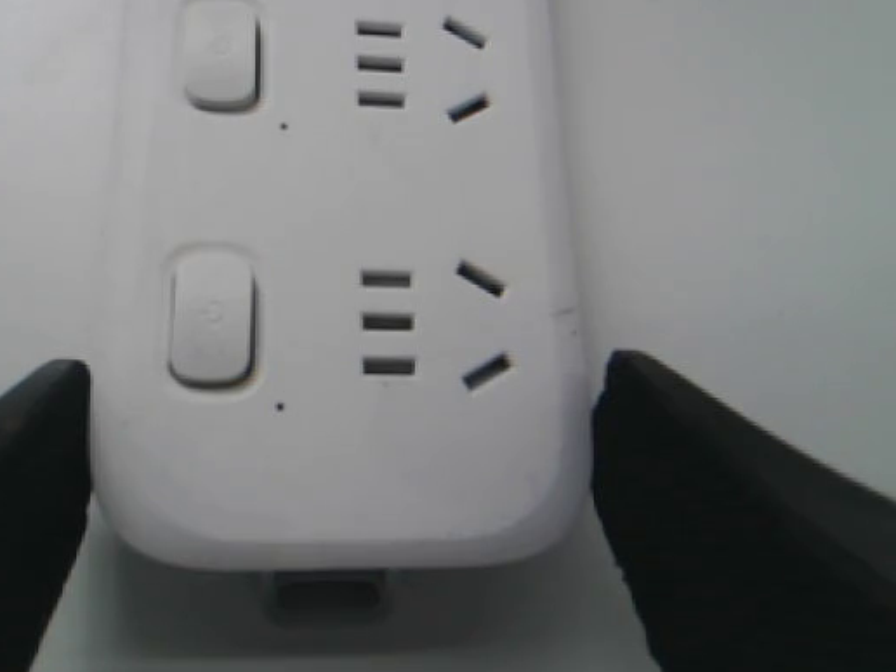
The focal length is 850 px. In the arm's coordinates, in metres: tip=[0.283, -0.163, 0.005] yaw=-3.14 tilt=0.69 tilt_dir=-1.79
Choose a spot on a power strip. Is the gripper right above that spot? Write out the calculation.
Power strip: at (337, 372)
Where the gripper would land: (349, 452)
Gap right in the image ≈ -0.003 m
Gap up in the image ≈ 0.010 m
Image right, in the arm's axes = (cos(yaw), sin(yaw)) = (cos(-3.14), sin(-3.14)) = (-1.000, -0.002)
Image up, in the arm's axes = (-sin(yaw), cos(yaw)) = (0.002, -1.000)
Move = gap right × image right + gap up × image up = -0.003 × (-1.000, -0.002) + 0.010 × (0.002, -1.000) = (0.003, -0.010) m
Goal = tip + move = (0.283, -0.163) + (0.003, -0.010) = (0.286, -0.173) m
Length of the move = √(0.003² + (-0.010)²) = 0.010 m
Lined up (within 0.02 m)? 0.010 < 0.02, so yes
